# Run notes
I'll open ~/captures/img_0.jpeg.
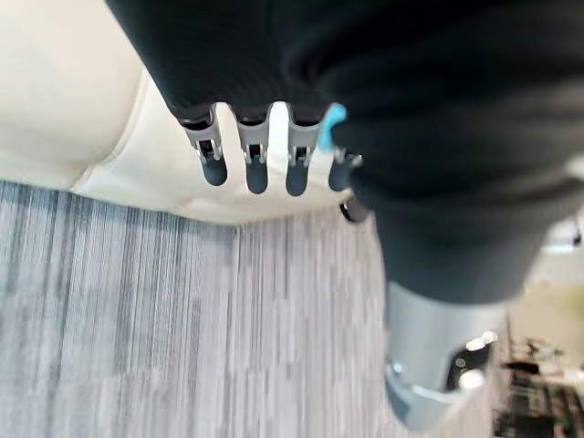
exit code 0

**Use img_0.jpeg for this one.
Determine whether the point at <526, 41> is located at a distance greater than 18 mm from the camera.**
yes

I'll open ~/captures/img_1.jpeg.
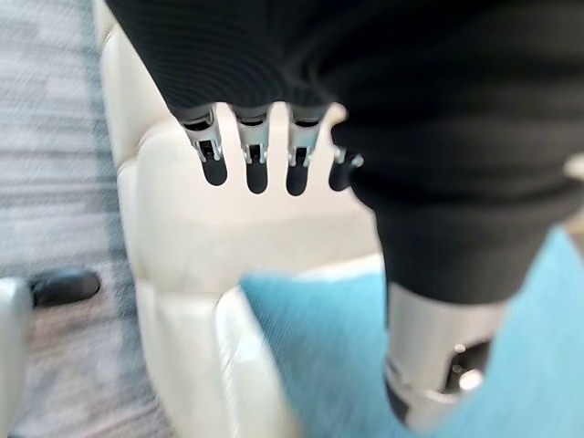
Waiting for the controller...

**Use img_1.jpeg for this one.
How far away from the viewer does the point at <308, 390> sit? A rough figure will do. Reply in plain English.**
About 165 mm.

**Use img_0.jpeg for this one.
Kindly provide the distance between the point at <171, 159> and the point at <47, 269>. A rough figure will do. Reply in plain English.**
Looks like 390 mm.

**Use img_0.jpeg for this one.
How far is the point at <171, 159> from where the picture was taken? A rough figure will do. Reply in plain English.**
Roughly 384 mm.

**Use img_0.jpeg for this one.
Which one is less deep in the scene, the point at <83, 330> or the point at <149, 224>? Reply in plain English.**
Should be the point at <83, 330>.

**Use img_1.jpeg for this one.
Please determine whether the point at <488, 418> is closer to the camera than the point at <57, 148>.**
yes

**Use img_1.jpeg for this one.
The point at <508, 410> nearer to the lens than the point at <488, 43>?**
no

